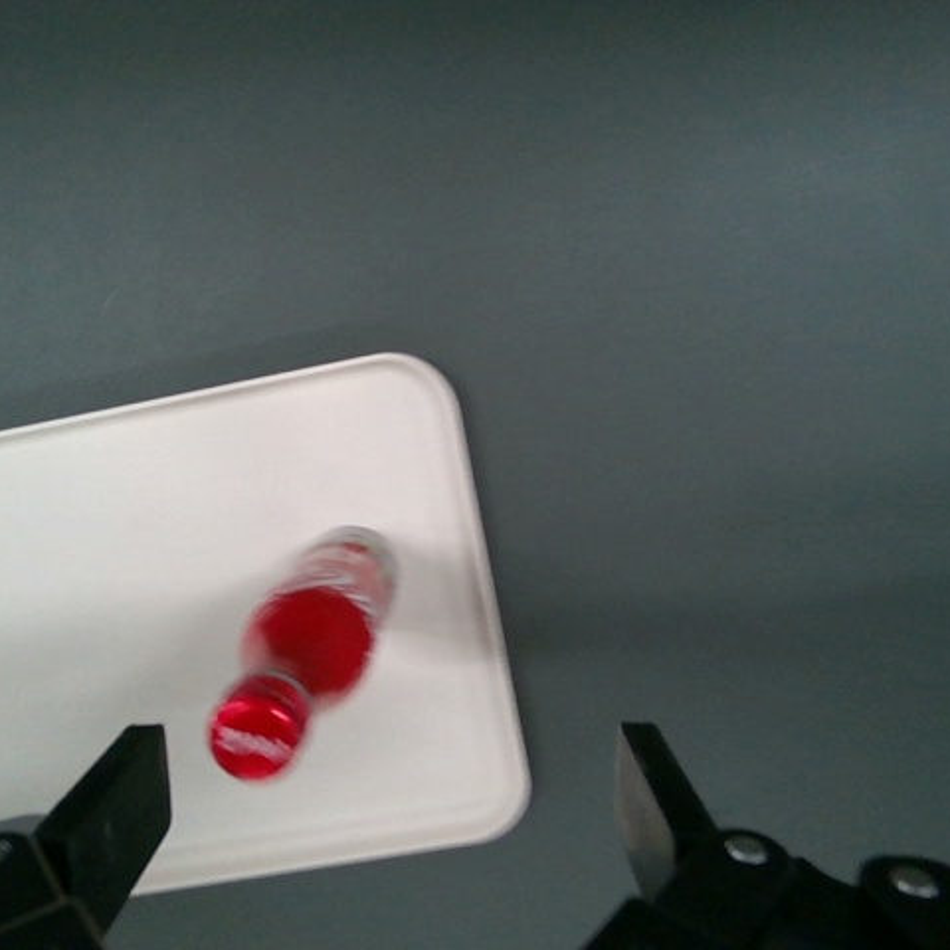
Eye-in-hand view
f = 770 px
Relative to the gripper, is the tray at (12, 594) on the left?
Yes
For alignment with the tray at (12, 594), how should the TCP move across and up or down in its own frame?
218 mm to the left; 43 mm down
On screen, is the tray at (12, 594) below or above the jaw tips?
Above
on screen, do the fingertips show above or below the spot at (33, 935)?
Above
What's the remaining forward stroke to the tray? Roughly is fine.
248 mm
